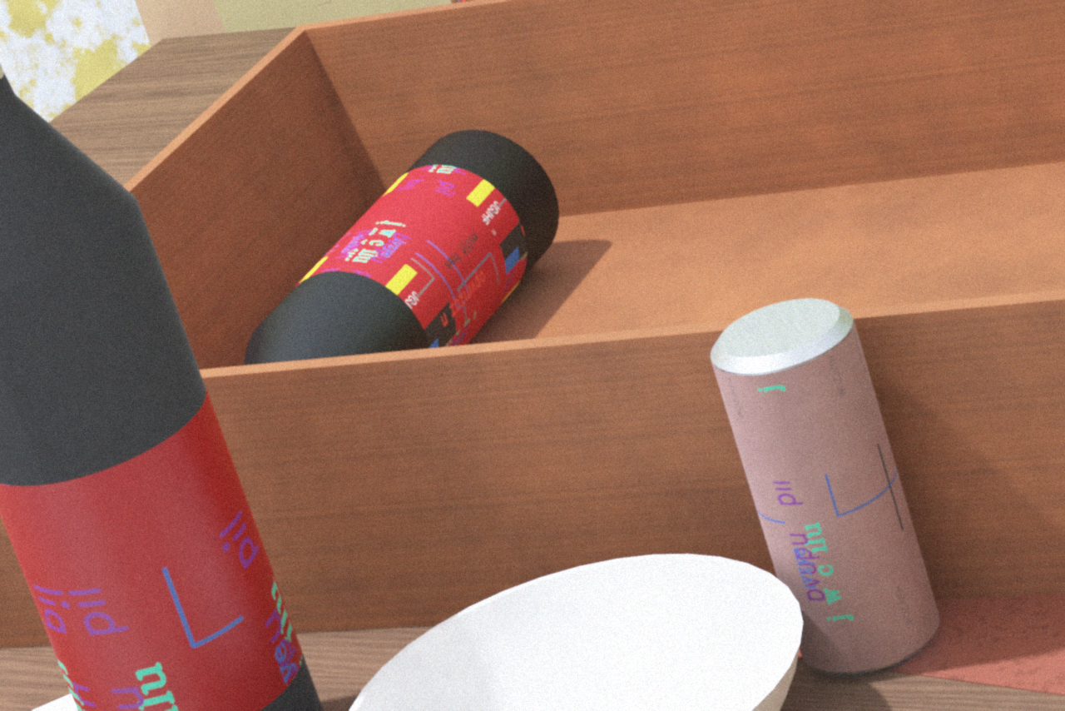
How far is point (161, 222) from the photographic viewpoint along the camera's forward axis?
1.771m

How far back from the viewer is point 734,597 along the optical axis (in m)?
1.391

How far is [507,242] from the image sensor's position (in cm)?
176.6

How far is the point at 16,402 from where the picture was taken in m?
1.355

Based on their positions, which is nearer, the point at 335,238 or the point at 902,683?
the point at 902,683

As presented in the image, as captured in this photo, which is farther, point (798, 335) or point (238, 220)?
point (238, 220)

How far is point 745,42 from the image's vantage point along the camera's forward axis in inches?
70.85

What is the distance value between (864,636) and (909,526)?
4.3 cm

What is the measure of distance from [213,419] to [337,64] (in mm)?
526

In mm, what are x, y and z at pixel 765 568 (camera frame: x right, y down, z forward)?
(89, 82, 1447)

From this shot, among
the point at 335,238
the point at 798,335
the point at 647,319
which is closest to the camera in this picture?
the point at 798,335

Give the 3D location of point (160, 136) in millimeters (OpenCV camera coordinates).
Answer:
(-217, -128, 2208)

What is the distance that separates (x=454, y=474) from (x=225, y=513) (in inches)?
4.77

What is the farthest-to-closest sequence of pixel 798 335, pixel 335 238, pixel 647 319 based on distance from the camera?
pixel 335 238, pixel 647 319, pixel 798 335

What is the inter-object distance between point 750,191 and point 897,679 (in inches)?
19.78

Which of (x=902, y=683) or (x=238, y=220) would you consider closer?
(x=902, y=683)

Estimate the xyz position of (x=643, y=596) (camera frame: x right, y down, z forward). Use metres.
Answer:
(0.042, 0.090, 1.417)

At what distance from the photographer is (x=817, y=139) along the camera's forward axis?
5.936 ft

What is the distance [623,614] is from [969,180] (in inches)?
17.12

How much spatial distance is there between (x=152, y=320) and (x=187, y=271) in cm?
42.2

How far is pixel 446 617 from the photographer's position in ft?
4.995

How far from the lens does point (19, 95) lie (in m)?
4.205

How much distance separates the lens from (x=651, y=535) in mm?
1462
